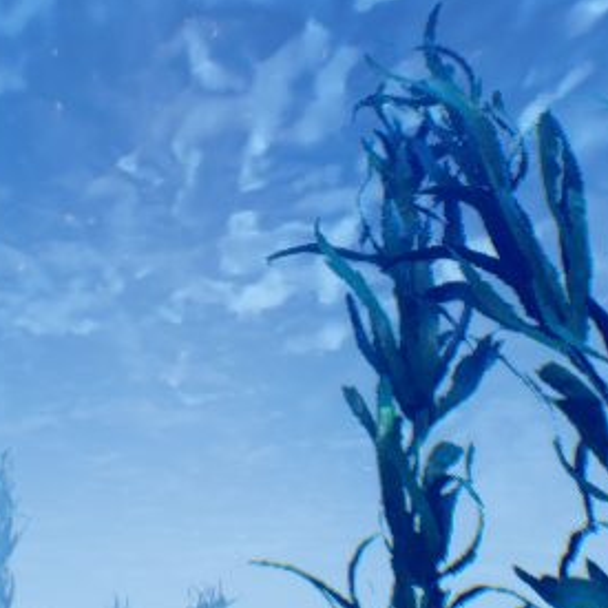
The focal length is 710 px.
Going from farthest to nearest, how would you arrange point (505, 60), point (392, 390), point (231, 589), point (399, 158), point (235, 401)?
point (231, 589) > point (235, 401) > point (505, 60) > point (399, 158) > point (392, 390)

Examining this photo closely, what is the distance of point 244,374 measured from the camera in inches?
873

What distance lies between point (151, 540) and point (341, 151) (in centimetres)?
3152

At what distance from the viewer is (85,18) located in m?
10.3

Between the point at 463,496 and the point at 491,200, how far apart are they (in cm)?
3144

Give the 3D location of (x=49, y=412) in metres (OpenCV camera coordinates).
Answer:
(-8.78, 3.67, 23.92)

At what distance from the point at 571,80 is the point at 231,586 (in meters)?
45.6

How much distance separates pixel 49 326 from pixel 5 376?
385cm

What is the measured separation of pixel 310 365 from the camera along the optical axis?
21.9m

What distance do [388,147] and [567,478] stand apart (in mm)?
29919

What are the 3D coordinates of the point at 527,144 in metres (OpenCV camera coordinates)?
(4.13, -3.11, 14.06)

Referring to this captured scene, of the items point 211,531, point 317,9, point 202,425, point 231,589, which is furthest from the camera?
point 231,589

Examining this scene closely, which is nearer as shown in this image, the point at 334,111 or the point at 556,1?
the point at 556,1

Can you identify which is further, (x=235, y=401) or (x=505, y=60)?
(x=235, y=401)

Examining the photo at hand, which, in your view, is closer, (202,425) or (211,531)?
(202,425)

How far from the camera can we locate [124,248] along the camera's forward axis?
52.2 feet

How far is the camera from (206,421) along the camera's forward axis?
25.3 m

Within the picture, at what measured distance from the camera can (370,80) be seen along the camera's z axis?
40.0 feet

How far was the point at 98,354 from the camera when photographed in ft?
67.1

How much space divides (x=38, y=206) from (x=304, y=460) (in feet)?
58.5

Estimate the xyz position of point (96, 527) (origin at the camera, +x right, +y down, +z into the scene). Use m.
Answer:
(-10.82, 11.24, 36.94)

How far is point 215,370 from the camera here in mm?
21805

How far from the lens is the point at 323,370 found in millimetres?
22215
